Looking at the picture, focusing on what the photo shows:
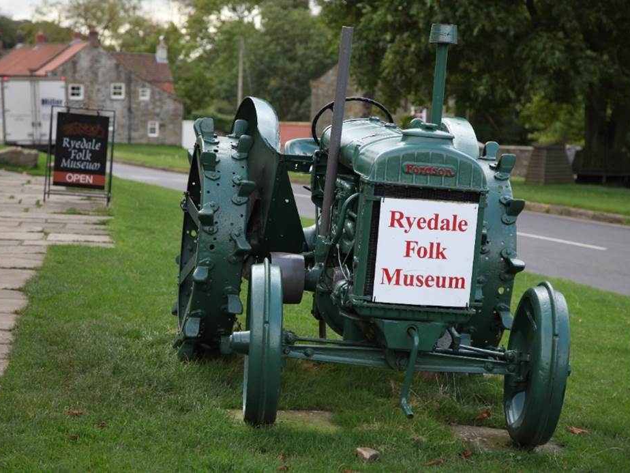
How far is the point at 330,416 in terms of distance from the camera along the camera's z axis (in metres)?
5.05

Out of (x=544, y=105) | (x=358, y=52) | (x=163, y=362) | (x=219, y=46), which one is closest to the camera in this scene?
(x=163, y=362)

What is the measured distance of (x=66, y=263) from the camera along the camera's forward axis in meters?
9.17

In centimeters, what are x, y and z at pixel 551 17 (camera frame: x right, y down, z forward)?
(643, -594, 2511)

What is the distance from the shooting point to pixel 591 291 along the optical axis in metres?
9.98

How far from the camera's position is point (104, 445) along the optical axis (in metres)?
4.23

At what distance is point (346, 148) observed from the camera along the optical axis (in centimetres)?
517

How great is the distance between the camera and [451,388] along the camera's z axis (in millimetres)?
5624

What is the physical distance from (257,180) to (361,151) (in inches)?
53.8

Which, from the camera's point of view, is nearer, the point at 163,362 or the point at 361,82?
the point at 163,362

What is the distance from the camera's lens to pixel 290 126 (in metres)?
49.0

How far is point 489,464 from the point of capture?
4.39 m

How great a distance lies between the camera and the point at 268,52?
67.3 metres

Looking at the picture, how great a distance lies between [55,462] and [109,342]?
1.96 m

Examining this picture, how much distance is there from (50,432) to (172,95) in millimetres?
61413

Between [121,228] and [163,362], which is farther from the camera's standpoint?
[121,228]

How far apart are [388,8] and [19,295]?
18479 millimetres

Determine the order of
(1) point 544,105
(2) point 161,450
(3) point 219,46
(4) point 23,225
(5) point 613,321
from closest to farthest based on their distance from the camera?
(2) point 161,450
(5) point 613,321
(4) point 23,225
(1) point 544,105
(3) point 219,46

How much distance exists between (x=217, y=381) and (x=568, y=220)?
1445cm

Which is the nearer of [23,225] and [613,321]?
[613,321]

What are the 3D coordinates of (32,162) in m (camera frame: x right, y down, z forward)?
(-7.30, -1.90, 23.74)

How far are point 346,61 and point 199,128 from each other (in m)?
1.69

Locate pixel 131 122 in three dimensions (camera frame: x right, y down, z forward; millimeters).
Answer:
(-12574, -7792, 62940)
